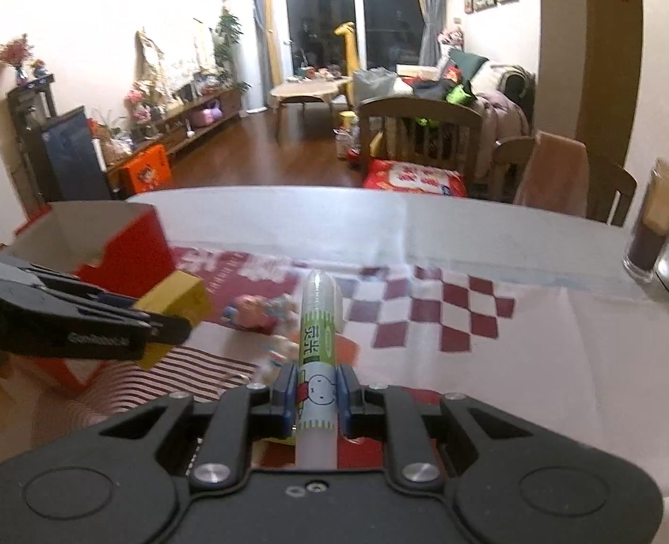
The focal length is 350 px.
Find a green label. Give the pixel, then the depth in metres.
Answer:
(318, 340), 0.147 metres

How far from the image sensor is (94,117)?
2.154m

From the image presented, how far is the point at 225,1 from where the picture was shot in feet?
11.297

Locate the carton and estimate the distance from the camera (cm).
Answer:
(178, 300), 21.4 cm

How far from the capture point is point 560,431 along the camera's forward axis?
236 mm

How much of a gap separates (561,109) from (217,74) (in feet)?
12.010

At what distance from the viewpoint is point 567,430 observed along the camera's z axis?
0.771ft

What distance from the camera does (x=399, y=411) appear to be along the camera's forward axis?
0.083 meters

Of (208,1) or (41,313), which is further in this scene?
(208,1)

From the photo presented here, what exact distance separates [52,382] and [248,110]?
4.688m

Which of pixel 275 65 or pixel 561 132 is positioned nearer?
pixel 561 132

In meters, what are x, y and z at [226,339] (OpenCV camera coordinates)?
(-0.109, 0.068, 0.342)

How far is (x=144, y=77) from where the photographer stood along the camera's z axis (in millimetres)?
2602

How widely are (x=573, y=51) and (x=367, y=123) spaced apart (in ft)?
4.445

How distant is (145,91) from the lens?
2.593m

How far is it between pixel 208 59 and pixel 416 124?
10.233 feet

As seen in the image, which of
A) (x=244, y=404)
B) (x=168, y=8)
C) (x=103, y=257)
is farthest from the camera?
(x=168, y=8)

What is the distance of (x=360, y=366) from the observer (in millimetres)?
310

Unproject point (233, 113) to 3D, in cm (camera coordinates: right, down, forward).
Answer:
(-118.9, -191.4, 384.4)
